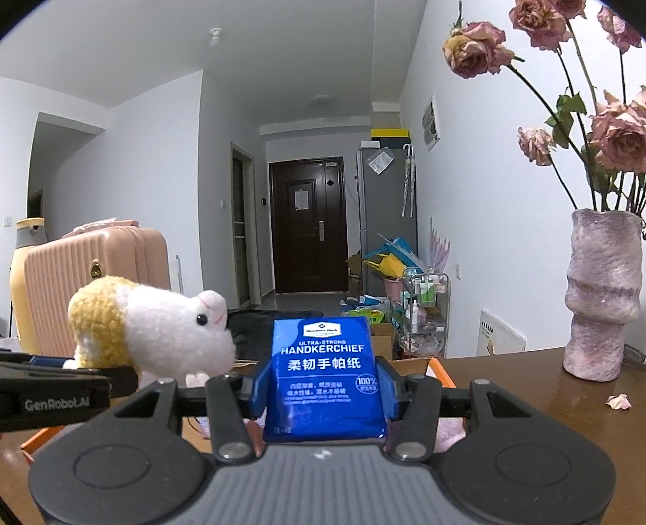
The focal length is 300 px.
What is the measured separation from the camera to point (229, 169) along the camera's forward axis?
3142 millimetres

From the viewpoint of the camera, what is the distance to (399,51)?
1951 mm

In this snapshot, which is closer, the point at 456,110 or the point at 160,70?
the point at 456,110

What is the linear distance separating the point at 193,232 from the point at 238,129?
5.524 feet

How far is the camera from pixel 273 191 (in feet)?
14.92

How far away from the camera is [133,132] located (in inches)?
92.77

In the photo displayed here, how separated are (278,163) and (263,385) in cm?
485.3

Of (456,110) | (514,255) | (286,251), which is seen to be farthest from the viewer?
(286,251)

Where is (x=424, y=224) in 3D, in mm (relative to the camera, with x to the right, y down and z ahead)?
(856, -570, 2414)

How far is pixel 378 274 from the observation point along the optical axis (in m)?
2.81

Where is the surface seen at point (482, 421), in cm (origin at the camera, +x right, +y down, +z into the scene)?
(4.0, 3.3, 6.4)

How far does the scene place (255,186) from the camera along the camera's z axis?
13.053 ft

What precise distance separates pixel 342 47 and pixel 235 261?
266.8cm

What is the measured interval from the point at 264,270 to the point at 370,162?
2.39 m

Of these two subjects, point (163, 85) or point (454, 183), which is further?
point (163, 85)

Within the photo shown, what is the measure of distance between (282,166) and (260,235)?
3.931ft

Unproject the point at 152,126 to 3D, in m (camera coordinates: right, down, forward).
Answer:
(-1.732, -1.674, 2.335)

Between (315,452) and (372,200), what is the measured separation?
9.482 ft

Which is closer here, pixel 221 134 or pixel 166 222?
pixel 166 222

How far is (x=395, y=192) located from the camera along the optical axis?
2.72 metres

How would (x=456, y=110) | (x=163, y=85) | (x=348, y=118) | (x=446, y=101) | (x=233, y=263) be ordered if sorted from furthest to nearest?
1. (x=348, y=118)
2. (x=233, y=263)
3. (x=163, y=85)
4. (x=446, y=101)
5. (x=456, y=110)

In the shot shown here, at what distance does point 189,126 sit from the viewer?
2321 mm

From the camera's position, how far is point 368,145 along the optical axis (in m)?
2.66
